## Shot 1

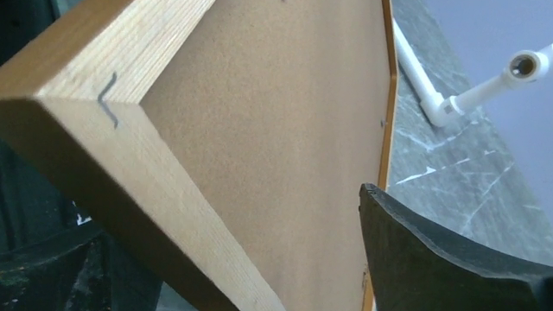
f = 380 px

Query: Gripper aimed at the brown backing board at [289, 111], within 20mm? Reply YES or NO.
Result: YES
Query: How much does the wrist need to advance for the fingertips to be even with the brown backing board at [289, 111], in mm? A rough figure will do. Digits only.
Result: 42
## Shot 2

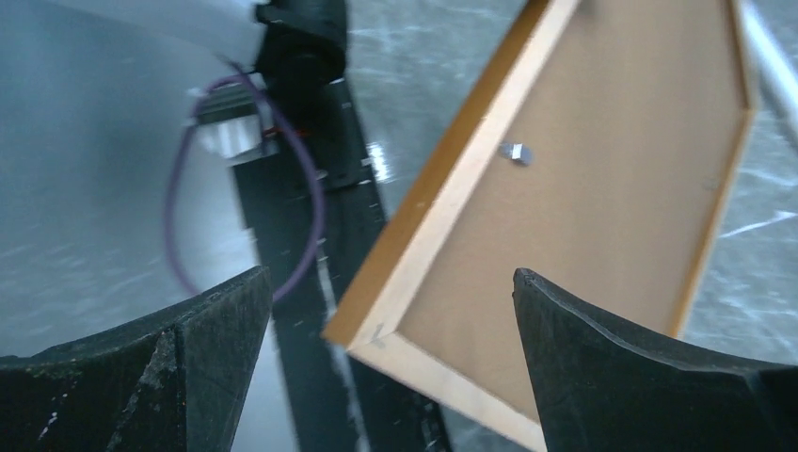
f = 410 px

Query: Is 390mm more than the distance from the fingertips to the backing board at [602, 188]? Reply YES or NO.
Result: YES
